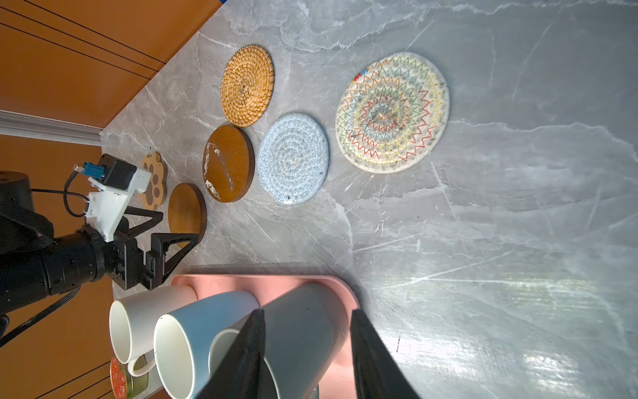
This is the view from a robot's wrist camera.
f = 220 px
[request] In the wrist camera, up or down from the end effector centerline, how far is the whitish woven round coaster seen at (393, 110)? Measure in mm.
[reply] up: 58
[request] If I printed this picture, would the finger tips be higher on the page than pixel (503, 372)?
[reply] yes
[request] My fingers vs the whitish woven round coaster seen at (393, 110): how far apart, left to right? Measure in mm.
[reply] right: 80
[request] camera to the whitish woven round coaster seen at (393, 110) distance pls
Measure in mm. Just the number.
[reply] 212
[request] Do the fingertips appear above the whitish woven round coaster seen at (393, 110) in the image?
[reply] no
